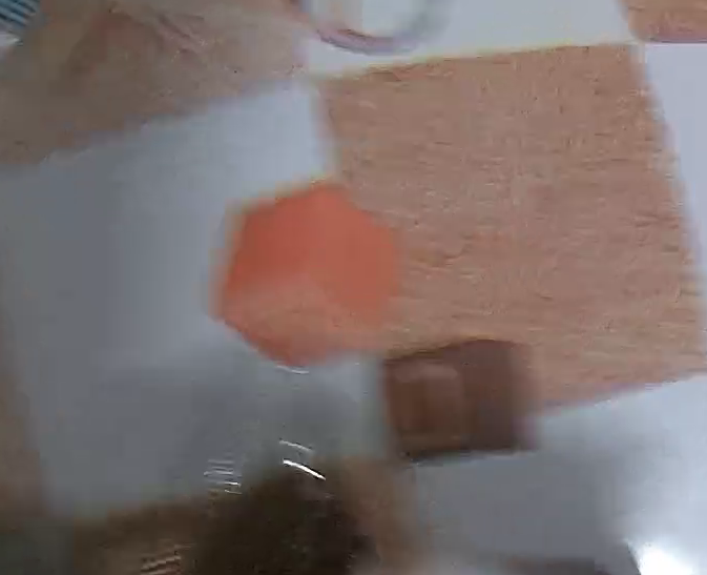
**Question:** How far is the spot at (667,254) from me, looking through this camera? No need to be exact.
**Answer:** Approximately 5 in

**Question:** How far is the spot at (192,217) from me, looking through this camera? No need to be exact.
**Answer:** Approximately 5 in

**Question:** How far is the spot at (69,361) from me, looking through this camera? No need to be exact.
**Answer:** Approximately 5 in

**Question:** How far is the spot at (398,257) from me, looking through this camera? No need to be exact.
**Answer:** Approximately 5 in

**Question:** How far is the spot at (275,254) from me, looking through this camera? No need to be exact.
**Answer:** Approximately 5 in

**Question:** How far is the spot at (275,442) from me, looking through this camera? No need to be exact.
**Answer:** Approximately 5 in

